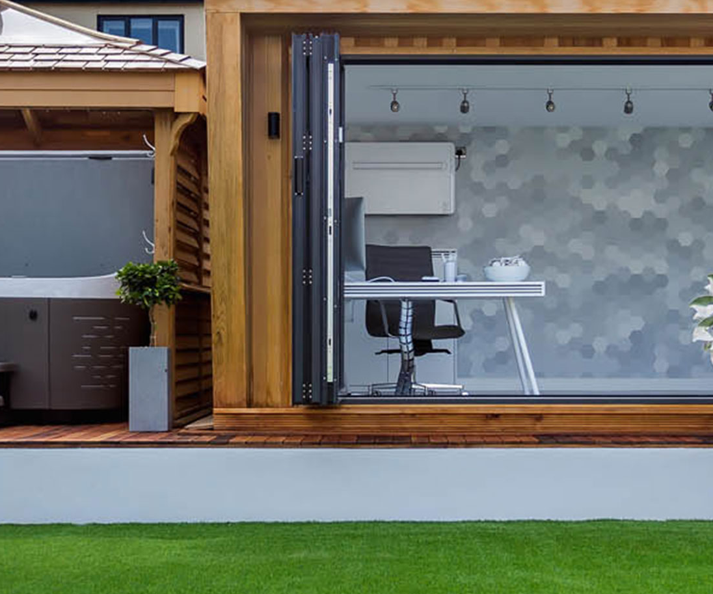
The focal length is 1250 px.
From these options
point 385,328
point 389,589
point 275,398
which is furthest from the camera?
point 385,328

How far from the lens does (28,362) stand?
7.36m

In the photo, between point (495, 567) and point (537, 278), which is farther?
point (537, 278)

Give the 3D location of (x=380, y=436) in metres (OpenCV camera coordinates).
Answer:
(0.13, 0.77, 6.89)

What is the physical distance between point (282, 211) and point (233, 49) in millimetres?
957

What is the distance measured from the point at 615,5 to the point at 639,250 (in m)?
4.97

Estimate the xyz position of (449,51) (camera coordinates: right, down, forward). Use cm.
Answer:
(54, -142, 713)

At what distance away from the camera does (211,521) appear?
653 cm

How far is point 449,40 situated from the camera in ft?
23.4

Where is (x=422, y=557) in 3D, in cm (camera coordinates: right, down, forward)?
(28, 111, 540)

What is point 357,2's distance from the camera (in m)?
6.84

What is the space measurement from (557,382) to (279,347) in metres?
4.49

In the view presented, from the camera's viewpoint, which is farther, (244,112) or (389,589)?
(244,112)

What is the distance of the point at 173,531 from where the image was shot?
20.4 feet

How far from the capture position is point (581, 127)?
11.4 m

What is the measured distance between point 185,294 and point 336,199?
1644mm

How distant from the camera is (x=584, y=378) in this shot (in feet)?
36.8

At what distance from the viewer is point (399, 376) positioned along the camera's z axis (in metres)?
9.01

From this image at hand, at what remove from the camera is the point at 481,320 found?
11.4m

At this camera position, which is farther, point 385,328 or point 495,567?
point 385,328

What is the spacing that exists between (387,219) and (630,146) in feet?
7.75

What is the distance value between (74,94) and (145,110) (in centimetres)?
45

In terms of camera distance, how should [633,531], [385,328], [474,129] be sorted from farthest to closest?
1. [474,129]
2. [385,328]
3. [633,531]
